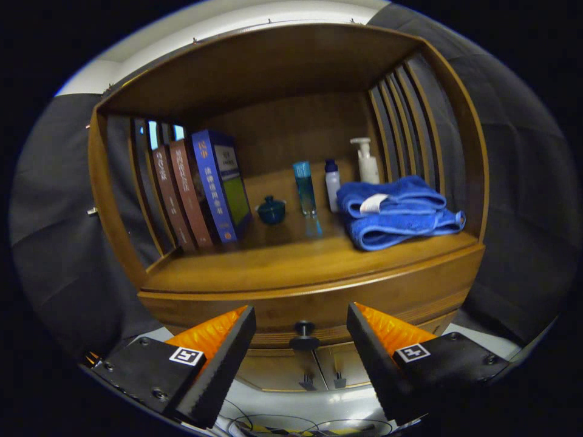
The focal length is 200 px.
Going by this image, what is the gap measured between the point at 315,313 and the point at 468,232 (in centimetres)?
27.8

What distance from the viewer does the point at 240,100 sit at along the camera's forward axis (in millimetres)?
437

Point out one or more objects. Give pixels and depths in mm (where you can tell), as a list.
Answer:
- brown wooden cabinet (295, 67)
- blue cap (331, 165): 462 mm
- wooden drawer (325, 303): 211 mm
- white pump bottle (367, 161): 447 mm
- tall clear-blue bottle (306, 194)
- counter (283, 264): 282 mm

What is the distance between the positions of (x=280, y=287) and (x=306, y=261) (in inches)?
2.62

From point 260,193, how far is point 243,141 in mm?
187

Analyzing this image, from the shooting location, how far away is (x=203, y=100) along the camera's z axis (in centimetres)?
36.9

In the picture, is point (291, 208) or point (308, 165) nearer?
point (308, 165)

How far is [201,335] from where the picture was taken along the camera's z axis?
0.09 m

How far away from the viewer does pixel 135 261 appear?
0.884ft

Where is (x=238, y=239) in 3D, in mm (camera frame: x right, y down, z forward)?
(-114, 51, 417)

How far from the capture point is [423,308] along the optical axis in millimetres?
212

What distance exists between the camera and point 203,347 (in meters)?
0.07

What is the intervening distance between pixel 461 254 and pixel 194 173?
0.52 metres

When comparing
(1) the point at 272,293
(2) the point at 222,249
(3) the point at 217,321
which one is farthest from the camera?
(2) the point at 222,249

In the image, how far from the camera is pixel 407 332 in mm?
76

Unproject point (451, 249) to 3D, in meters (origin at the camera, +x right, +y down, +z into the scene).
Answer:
(0.216, 0.046, 0.203)

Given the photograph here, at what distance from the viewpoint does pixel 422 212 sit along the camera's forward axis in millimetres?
250

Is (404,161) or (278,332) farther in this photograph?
(404,161)
